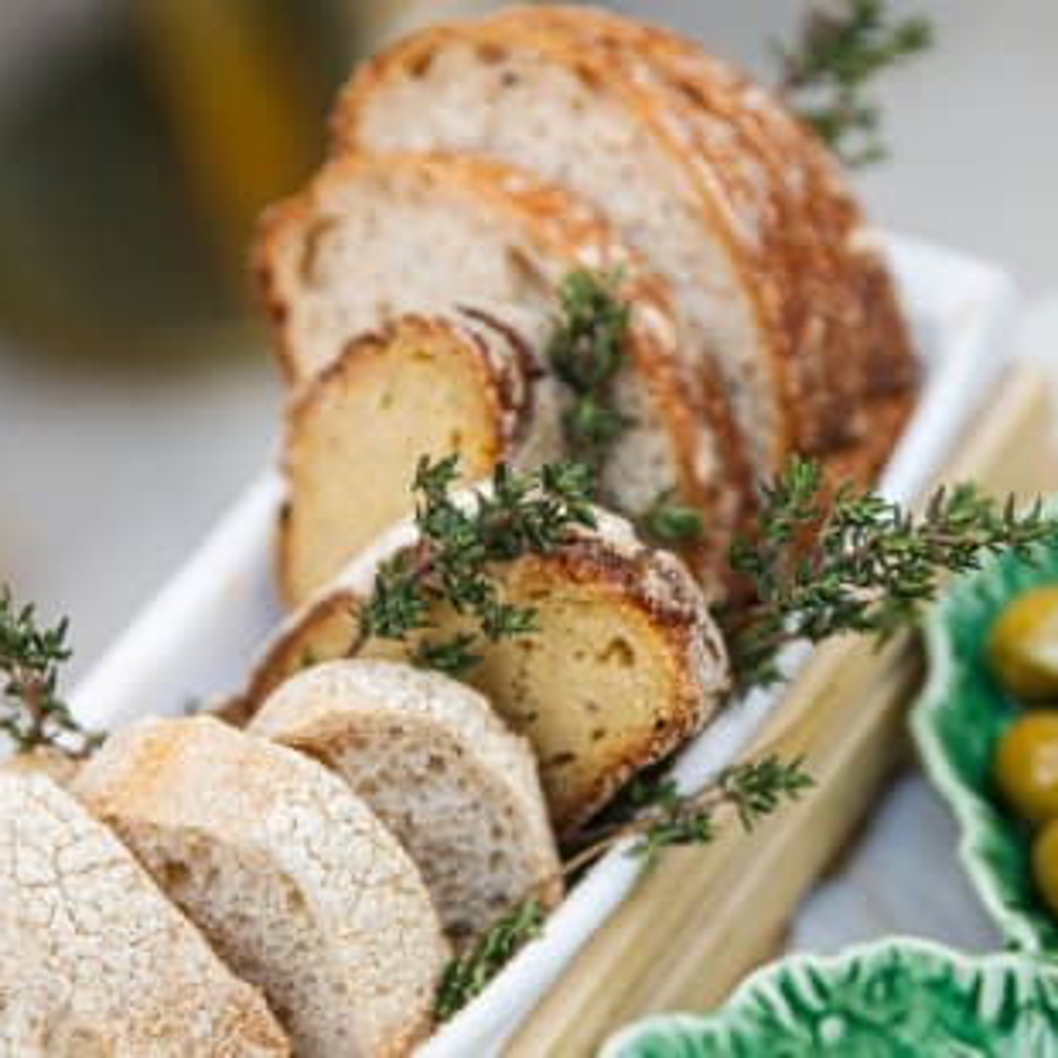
What's the distance to point [534, 431] from the camera position?
(a) 37.7 inches
(b) 26.2 inches
Answer: (b) 26.2 inches
For my depth test, please say which of the thyme sprig located at [650, 837] and point [926, 363] is the farther object.
(a) the thyme sprig located at [650, 837]
(b) point [926, 363]
Answer: (b) point [926, 363]
Quick one: depth of point [537, 264]?
(a) 40.5 inches
(b) 26.9 inches
Answer: (b) 26.9 inches
what is distance of point [558, 882] to the camera
(a) 24.7 inches
(b) 39.3 inches
(c) 15.5 inches
Answer: (a) 24.7 inches
Please estimate how far point [926, 363] lies from the thyme sprig located at [650, 837].
(a) 12.2 inches
(b) 3.2 inches
(c) 6.3 inches
(d) 23.6 inches
Answer: (c) 6.3 inches
